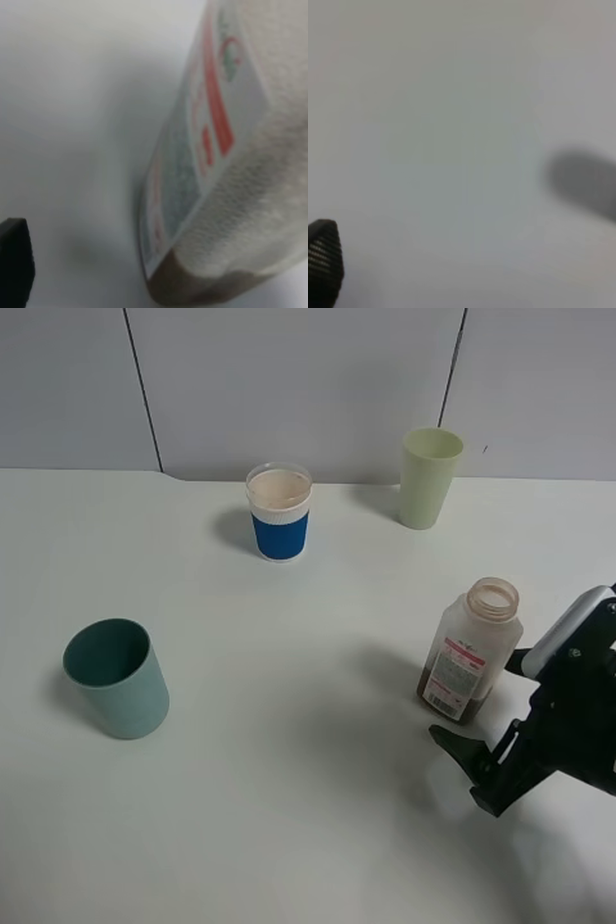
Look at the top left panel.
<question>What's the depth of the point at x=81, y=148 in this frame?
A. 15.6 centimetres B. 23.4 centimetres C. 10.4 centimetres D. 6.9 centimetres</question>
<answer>A.</answer>
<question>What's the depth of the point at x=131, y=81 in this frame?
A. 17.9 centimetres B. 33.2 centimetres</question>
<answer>A.</answer>
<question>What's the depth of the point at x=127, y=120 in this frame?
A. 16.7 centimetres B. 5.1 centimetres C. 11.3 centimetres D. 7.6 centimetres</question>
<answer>A.</answer>
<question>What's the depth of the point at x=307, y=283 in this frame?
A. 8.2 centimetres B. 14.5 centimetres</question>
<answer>B.</answer>
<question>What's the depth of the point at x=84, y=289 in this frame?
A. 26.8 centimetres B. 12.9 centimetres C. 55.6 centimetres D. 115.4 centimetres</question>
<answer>B.</answer>
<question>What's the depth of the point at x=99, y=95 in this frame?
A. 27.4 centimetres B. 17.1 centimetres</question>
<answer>B.</answer>
